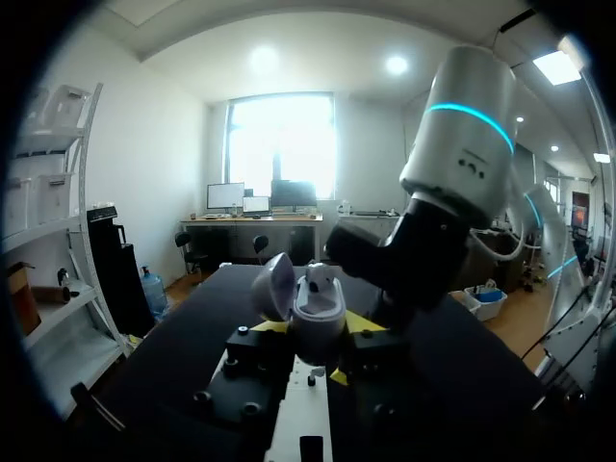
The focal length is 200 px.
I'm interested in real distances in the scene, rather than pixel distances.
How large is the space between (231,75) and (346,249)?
2.772 meters

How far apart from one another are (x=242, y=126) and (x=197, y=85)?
38.66 inches

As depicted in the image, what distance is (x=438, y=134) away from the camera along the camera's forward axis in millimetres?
123

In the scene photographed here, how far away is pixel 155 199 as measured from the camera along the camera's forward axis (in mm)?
1613

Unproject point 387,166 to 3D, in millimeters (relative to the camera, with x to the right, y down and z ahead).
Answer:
(990, -980, 2620)

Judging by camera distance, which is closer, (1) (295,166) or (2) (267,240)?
(2) (267,240)

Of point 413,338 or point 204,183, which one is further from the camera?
point 204,183

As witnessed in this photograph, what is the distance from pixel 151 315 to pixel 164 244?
2.973ft

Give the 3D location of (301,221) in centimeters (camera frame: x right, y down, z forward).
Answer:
(-15.2, -13.6, 200.7)

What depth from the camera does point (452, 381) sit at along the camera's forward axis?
0.593ft

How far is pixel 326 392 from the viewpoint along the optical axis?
202mm

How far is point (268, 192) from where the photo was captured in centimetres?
274.8

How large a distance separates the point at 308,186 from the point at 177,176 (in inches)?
65.80

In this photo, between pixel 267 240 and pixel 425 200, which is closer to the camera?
pixel 425 200

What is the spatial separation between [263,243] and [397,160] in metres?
2.157

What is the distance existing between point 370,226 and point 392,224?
0.954 feet

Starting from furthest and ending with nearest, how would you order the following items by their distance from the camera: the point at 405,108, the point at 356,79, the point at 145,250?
the point at 405,108, the point at 356,79, the point at 145,250

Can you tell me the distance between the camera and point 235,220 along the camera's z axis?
2025 mm

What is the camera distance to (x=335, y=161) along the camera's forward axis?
8.569 ft

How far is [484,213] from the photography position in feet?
0.367

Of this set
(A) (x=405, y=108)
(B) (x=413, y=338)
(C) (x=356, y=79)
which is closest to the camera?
(B) (x=413, y=338)

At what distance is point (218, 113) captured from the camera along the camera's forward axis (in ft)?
8.038

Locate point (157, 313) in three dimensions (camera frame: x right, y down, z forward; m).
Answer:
(-1.351, 0.658, 1.222)
